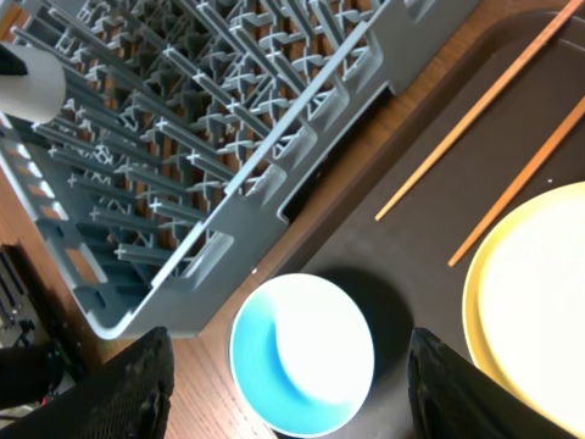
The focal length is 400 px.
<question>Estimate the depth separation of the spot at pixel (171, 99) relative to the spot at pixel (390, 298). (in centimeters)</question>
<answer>12.9</answer>
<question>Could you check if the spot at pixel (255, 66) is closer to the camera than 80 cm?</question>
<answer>yes</answer>
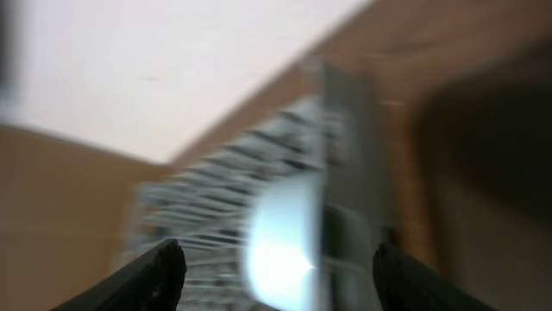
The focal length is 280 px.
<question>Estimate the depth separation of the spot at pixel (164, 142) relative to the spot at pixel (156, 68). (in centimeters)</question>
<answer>23.6</answer>
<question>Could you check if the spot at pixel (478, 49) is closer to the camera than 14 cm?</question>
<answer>no</answer>
